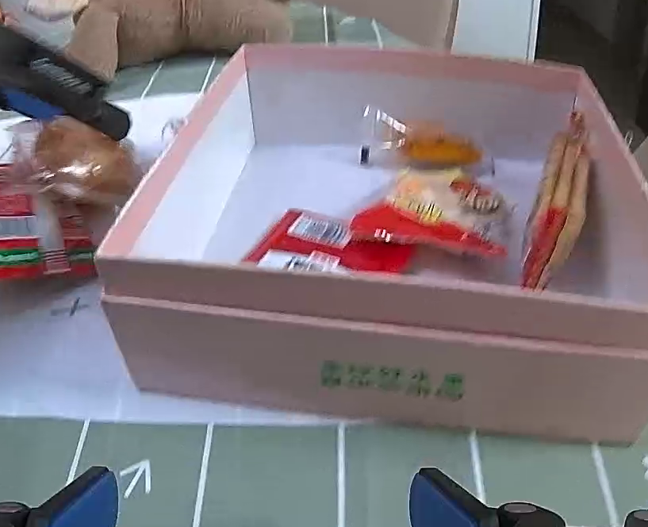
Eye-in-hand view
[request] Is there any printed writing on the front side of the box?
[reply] Yes, green characters.
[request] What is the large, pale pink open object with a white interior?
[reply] A box.
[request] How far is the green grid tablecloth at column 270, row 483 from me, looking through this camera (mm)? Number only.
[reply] 188
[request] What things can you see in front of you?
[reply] An open pink box holding several packaged snacks, more wrapped snacks to its left, a white sheet, a green tablecloth with white lines, a brown fabric item and parts of black and blue grippers.
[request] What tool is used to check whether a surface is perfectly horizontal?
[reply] A spirit level.
